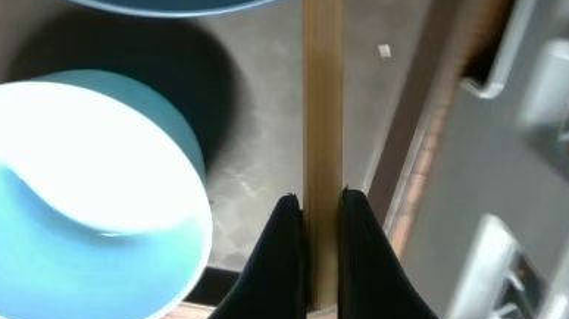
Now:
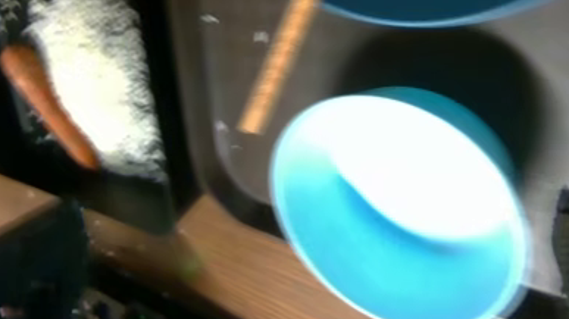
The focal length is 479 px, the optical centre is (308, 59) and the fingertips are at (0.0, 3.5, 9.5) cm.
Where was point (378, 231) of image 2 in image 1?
[50, 230]
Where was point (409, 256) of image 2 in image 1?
[87, 254]
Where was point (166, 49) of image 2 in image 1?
out of view
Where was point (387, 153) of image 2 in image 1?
[70, 143]
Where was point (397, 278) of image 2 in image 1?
[70, 280]
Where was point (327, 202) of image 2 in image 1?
out of view
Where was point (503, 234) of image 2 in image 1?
[190, 221]
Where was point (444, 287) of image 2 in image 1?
[123, 284]
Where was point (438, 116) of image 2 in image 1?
[133, 107]
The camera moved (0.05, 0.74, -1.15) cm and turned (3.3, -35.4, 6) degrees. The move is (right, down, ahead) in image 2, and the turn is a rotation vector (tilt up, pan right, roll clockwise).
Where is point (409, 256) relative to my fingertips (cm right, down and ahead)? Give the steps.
Match in image 1: (87, 254)
Lens distortion: small
With the camera's turn undone = (87, 254) rotated by (-3.3, 35.4, -6) degrees = (418, 279)
Parallax in y = 279 - 256 = 23 px
Pixels from centre = 279 - 59 = 220 px
Depth = (focal length * move down - pixels from centre * move ahead) / parallax = (479 * 0.74 - 220 * (-1.15)) / 23 = (354.46 - (-253)) / 23 = 607.46 / 23 = 26.4 cm
Right of the camera = (x - centre x) * depth / focal length = (409 - 308) * 26.4 / 479 = 5.6 cm
Down from the camera = (y - centre y) * depth / focal length = (256 - 59) * 26.4 / 479 = 10.9 cm
From the fingertips = (right, down, depth) - fingertips = (5.6, 10.9, 26.4) - (0.0, 3.5, 9.5) = (5.6, 7.4, 16.9) cm
Between the fingers? no
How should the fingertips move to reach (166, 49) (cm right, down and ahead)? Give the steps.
Match in image 1: out of view, so can't triangulate
Depth: about 30.2 cm
Right of the camera = (x - centre x) * depth / focal length = (166 - 308) * 30.2 / 479 = -9.0 cm
Down from the camera = (y - centre y) * depth / focal length = (49 - 59) * 30.2 / 479 = -0.6 cm
From the fingertips = (right, down, depth) - fingertips = (-9.0, -0.6, 30.2) - (0.0, 3.5, 9.5) = (-9.0, -4.1, 20.7) cm
Between the fingers? no
